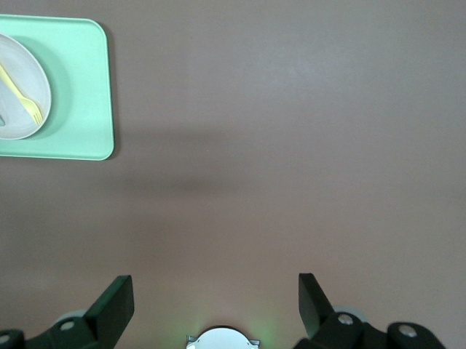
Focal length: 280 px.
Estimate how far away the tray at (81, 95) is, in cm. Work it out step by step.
Real span ≈ 27.1 cm
Edges: (57, 17), (57, 158)
Span in the image = 158 - 17 = 141 px
Depth = focal length × real span / span in the image = 280 × 27.1 / 141 = 53.8 cm
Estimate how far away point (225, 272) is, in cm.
66.3
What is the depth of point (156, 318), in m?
0.709
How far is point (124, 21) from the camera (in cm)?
51.7
